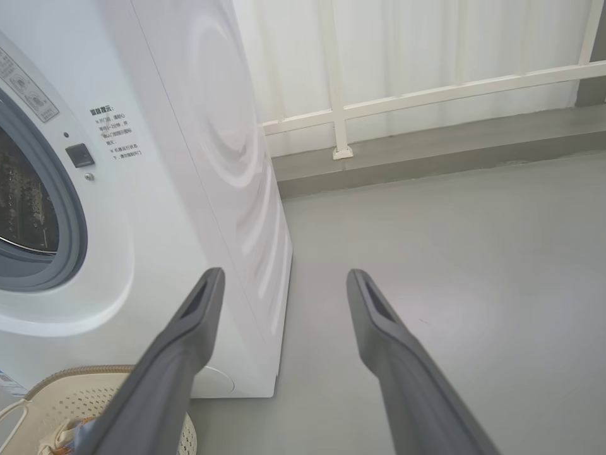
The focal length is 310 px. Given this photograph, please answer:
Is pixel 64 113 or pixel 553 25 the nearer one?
pixel 64 113

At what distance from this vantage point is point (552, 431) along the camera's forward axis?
423mm

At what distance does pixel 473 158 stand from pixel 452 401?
1.153 m

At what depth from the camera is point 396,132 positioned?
130.4 centimetres

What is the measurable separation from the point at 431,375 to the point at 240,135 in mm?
503

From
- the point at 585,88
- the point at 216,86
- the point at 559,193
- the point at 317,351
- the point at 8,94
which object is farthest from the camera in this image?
the point at 585,88

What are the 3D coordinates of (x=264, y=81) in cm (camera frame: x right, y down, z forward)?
(-14.7, -53.4, 117.3)

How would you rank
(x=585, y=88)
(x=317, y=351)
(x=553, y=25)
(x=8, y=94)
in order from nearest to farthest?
(x=8, y=94)
(x=317, y=351)
(x=553, y=25)
(x=585, y=88)

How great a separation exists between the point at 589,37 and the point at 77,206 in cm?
139.8

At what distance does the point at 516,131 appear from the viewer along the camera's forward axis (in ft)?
3.625

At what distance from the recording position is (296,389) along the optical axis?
0.538m

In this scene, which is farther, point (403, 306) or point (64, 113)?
point (403, 306)

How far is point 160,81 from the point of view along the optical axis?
11.43 inches

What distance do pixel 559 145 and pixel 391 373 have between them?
4.115 feet

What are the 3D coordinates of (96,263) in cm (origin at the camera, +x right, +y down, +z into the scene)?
(-26.9, 4.7, 37.9)

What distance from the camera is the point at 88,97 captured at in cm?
25.4

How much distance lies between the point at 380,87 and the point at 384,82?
21 mm

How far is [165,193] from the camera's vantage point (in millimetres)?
298

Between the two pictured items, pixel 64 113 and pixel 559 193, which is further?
pixel 559 193

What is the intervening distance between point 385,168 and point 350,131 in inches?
10.68

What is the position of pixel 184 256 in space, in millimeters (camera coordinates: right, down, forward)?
(-135, 32, 338)

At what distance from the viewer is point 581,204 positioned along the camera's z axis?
82.7 centimetres

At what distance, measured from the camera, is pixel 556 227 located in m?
0.774
